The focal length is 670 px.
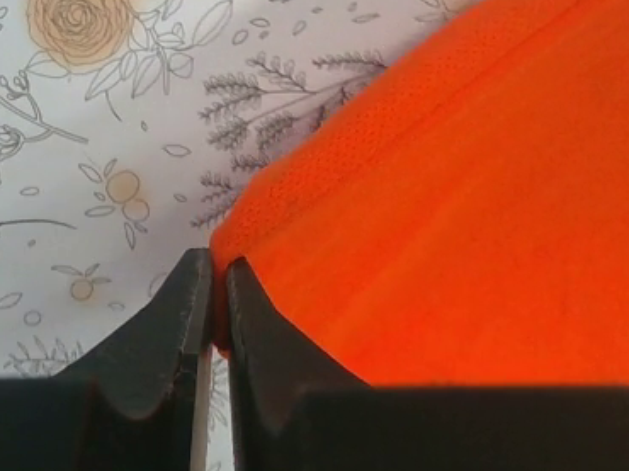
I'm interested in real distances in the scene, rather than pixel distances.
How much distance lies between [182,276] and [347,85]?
0.454 ft

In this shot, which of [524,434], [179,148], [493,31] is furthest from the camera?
[179,148]

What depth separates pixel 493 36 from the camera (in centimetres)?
21.8

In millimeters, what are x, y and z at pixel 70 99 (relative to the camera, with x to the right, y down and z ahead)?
(-89, -50, 233)

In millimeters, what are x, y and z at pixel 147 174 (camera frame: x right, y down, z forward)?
(-62, -23, 240)

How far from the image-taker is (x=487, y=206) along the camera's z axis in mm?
230

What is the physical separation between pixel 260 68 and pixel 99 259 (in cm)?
9.3

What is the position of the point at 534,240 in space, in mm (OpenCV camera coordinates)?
(73, 1, 237)

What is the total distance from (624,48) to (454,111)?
63 millimetres

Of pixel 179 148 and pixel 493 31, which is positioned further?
pixel 179 148

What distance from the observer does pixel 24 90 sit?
0.758ft

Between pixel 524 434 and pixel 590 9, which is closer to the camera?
pixel 524 434

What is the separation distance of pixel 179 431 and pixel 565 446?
40 mm

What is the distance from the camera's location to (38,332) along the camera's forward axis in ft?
0.807

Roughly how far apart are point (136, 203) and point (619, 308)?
0.572ft

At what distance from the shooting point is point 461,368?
0.238m

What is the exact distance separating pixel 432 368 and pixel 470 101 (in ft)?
0.293

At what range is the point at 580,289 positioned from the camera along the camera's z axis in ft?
0.800

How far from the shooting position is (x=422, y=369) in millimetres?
234

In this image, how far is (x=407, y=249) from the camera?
222mm

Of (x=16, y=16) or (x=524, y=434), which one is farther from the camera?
(x=16, y=16)

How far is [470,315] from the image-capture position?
236mm

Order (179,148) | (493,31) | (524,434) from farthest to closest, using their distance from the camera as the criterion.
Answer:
(179,148), (493,31), (524,434)
